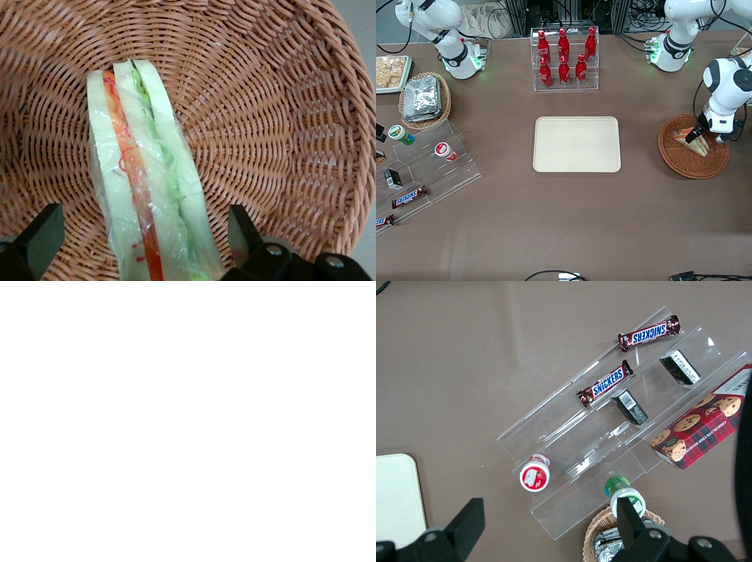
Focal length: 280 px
Please report the distance between the fingertips and the sandwich @ (144,188). Measure in cm.
3cm
Would the hand remain short of the basket @ (283,73) following a 3cm forward move along its axis? True or false?
True
Gripper-frame vertical error to the basket @ (283,73) in cm?
8cm up
how far sideways is the basket @ (283,73) from the tool tip
Measure in cm.
10cm right
